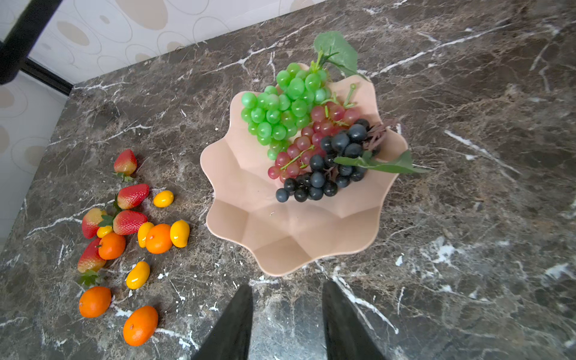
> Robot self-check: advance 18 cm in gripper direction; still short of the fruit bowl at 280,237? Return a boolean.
False
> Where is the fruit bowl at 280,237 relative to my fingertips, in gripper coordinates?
0.6 cm to the left, 8.8 cm down, 13.3 cm forward
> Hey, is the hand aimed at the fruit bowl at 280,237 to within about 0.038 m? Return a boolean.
False
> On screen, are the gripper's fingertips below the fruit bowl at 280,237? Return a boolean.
True
